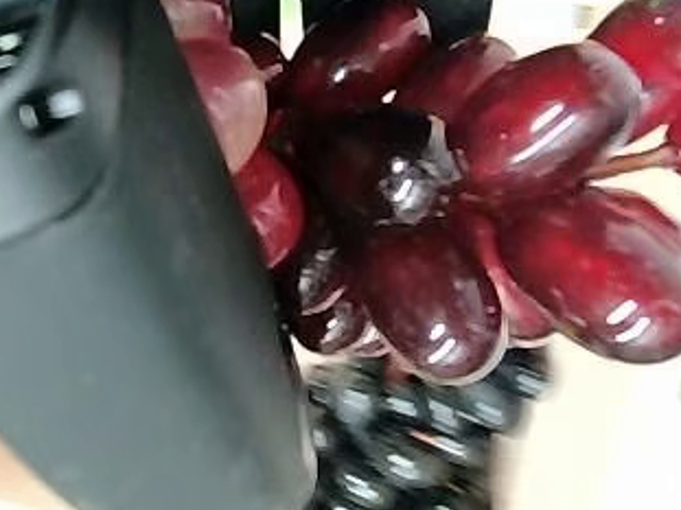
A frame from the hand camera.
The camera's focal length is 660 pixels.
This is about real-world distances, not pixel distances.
spatial distance pixel <360, 416> to pixel <616, 75>:
21.9 cm
pixel <419, 335> vs pixel <49, 58> nearer camera:
pixel <49, 58>
camera range to pixel <360, 416>:
28.8 cm
camera depth of pixel <384, 482>:
30.9 cm
d_depth(pixel <598, 287>, pixel <263, 381>):
2.4 cm
